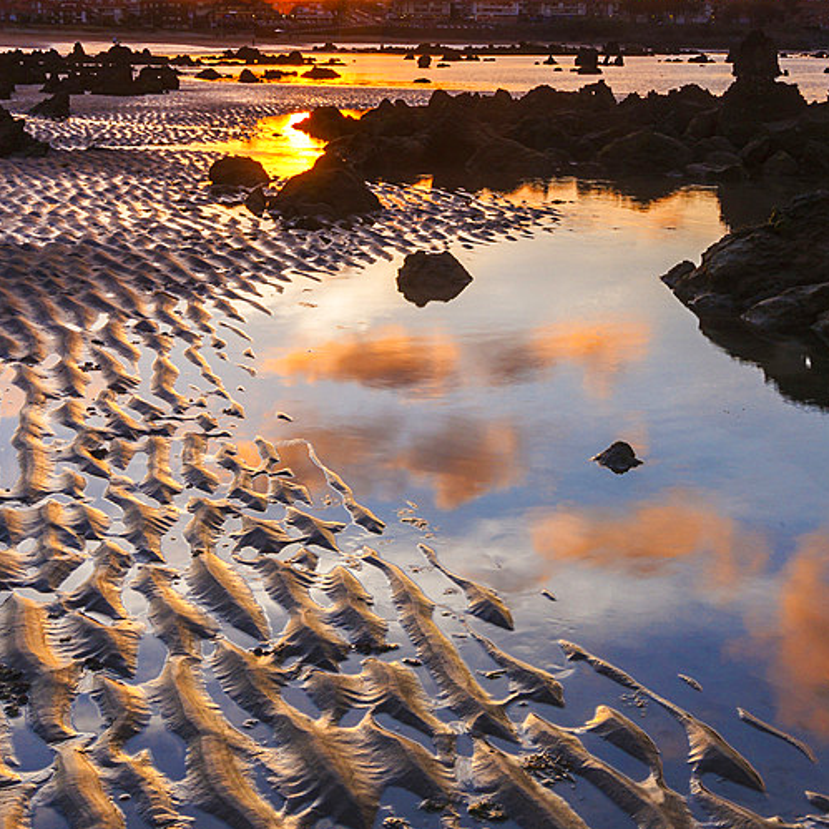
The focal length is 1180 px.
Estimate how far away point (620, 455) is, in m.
7.766
